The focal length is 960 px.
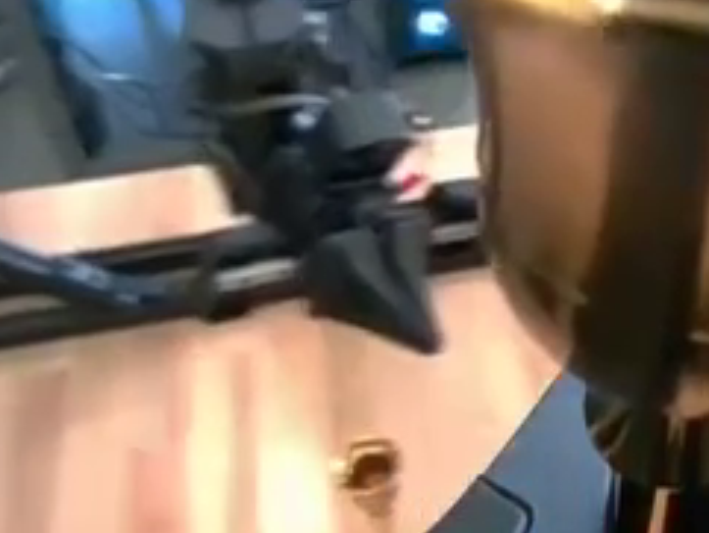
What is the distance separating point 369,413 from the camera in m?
0.689

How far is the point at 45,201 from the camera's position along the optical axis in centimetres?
89.4

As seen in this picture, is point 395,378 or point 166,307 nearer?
point 395,378

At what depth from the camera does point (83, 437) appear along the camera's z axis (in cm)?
71.1

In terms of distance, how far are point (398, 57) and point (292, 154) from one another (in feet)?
6.425

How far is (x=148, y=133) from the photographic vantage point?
7.095ft

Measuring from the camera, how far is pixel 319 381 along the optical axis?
0.718 metres

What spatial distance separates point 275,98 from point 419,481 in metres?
0.268

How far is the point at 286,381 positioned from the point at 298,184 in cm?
20.8

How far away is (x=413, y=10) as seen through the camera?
2370mm

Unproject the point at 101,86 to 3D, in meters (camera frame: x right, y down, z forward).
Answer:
(-0.544, -0.402, 2.278)

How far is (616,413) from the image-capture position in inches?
2.98

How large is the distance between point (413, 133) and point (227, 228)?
0.328 meters

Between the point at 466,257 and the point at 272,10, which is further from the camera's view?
the point at 466,257

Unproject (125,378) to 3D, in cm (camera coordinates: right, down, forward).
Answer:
(-16.0, 8.1, 74.4)

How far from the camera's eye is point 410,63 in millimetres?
2468

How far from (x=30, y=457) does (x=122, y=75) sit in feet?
6.675

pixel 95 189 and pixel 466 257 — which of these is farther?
pixel 95 189

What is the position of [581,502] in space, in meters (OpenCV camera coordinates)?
(0.017, 0.018, 0.070)

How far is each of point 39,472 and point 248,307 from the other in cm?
18.4

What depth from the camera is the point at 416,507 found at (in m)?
0.628

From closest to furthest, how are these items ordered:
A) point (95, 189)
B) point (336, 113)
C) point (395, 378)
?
point (336, 113), point (395, 378), point (95, 189)

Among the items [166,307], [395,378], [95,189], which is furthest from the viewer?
[95,189]
